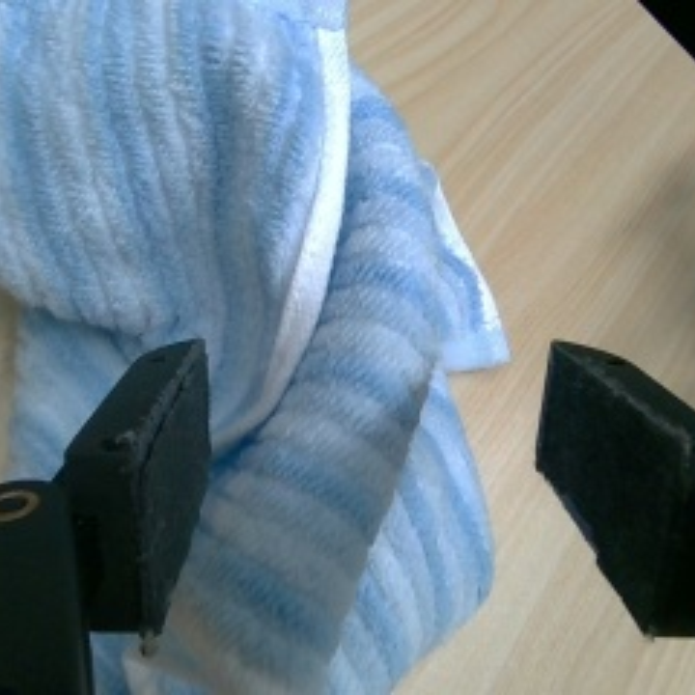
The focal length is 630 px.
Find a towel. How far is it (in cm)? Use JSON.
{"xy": [140, 189], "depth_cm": 12.7}
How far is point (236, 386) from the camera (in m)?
0.111
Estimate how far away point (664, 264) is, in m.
0.267
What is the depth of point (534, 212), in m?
0.249
